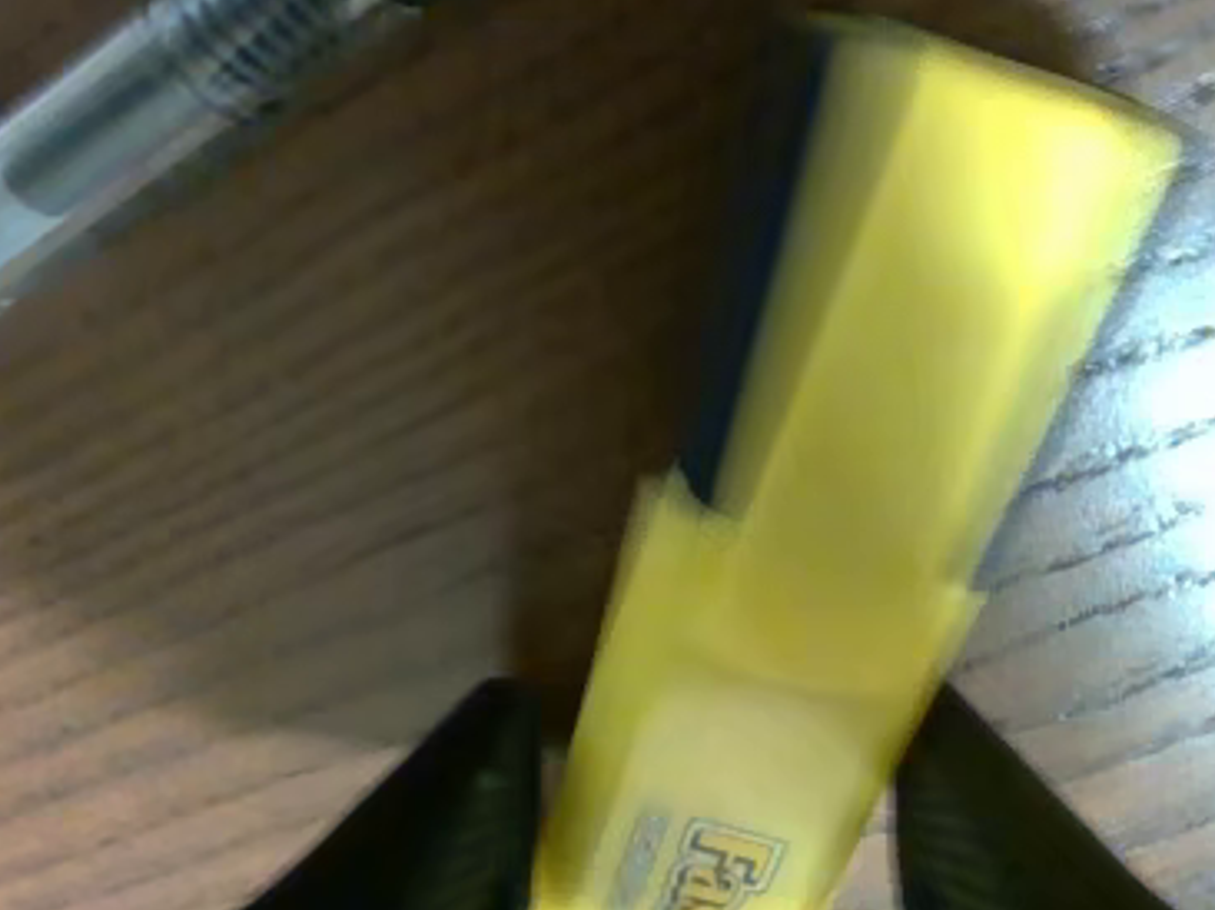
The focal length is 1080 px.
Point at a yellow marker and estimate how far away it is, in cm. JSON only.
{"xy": [984, 174], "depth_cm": 6.3}
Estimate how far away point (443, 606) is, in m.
0.094
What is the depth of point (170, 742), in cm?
10.3
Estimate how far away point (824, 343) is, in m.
0.068
